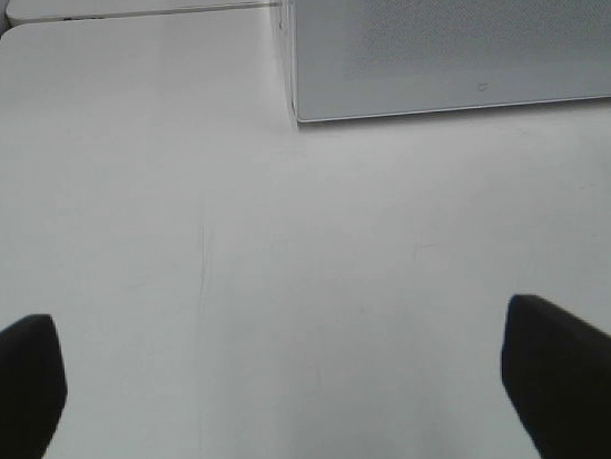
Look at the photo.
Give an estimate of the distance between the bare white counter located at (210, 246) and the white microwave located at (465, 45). 0.289 metres
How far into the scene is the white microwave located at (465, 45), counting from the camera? 0.496 metres
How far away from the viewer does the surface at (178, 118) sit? 0.571 metres
